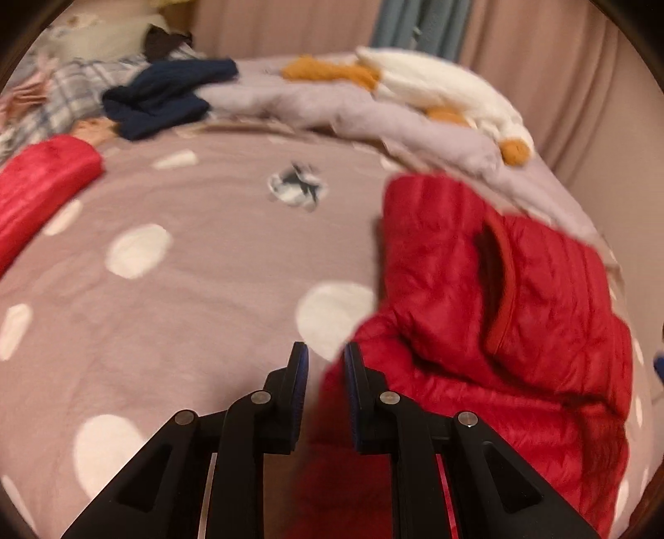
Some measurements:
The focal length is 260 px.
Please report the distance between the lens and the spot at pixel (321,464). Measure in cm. ~11.6 centimeters.
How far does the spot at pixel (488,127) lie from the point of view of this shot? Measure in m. ~0.429 meters.
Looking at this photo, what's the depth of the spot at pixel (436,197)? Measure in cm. ~16.5 centimeters.
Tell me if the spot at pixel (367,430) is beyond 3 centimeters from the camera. Yep.
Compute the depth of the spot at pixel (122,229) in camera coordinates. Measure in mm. ~190 millimeters.
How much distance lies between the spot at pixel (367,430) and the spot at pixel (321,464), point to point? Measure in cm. ~7.3 centimeters.
